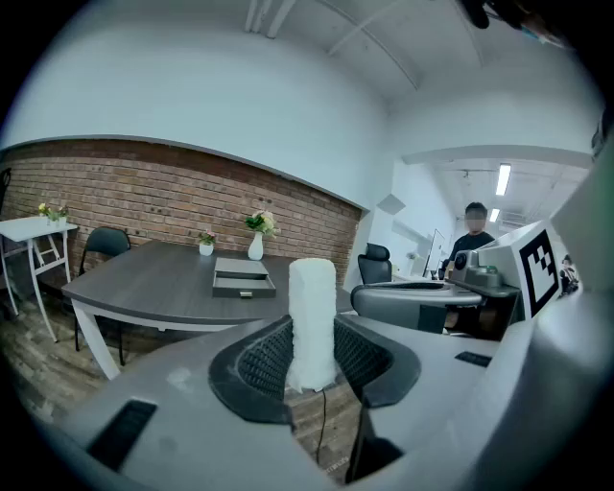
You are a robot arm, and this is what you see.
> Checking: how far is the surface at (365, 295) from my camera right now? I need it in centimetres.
11.1 cm
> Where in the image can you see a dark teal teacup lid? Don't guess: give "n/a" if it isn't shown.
n/a
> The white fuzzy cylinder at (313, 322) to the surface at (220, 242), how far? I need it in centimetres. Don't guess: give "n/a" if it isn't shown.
111.2 cm
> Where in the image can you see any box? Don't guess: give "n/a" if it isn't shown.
(243, 276)
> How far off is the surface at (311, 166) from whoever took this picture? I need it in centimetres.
108.2 cm
